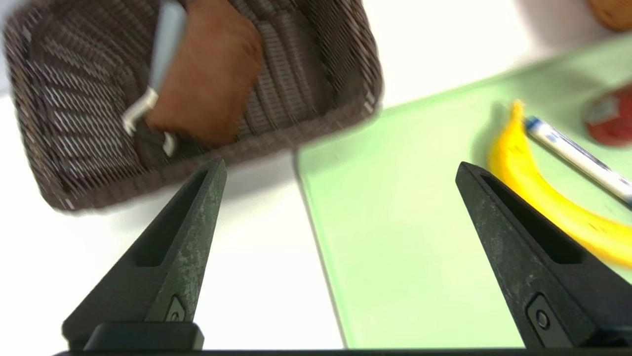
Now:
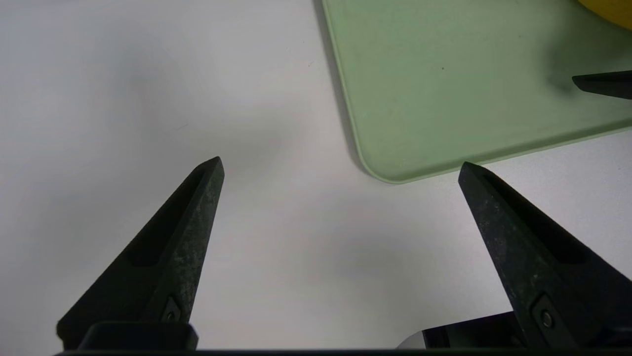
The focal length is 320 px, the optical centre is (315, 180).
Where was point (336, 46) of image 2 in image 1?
[332, 269]
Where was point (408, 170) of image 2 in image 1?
out of view
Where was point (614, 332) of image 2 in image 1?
on the gripper
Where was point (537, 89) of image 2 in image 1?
hidden
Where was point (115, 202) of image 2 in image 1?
out of view
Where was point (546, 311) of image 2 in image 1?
on the gripper
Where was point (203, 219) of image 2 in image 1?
on the gripper
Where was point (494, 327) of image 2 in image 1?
out of view
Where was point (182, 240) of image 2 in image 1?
on the gripper
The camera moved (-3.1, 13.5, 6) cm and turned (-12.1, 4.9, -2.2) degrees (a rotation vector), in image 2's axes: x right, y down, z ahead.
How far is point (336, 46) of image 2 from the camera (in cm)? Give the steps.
In image 1: (332, 269)
Lens distortion: small
Without the rotation = (332, 269) rotated by (12.1, -4.9, 2.2) degrees = (302, 199)
Shift in y = 199 - 46 = 153 px
Pixels from centre = 199 - 180 = 19 px
Depth = (focal length * move down - pixels from centre * move ahead) / shift = (320 * 13.5 - 19 * 6) / 153 = (4320 - 114) / 153 = 4206 / 153 = 27.5 cm
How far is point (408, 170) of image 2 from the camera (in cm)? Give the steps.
In image 1: out of view, so can't triangulate
Depth: about 28.1 cm
